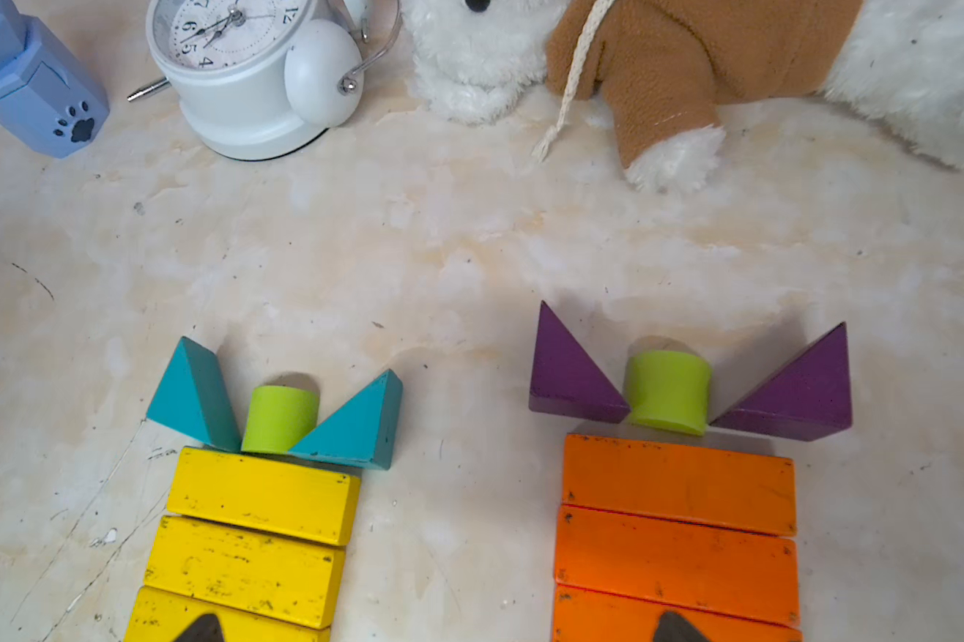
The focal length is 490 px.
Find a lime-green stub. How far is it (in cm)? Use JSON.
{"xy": [280, 419], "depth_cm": 24.0}
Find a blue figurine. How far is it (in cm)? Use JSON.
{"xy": [5, 56], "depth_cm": 28.3}
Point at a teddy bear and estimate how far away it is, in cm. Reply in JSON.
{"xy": [712, 26], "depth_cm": 21.5}
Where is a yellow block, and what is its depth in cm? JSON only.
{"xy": [247, 566], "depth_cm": 22.3}
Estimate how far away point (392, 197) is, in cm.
28.5
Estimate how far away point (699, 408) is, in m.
0.21
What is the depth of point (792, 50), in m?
0.21
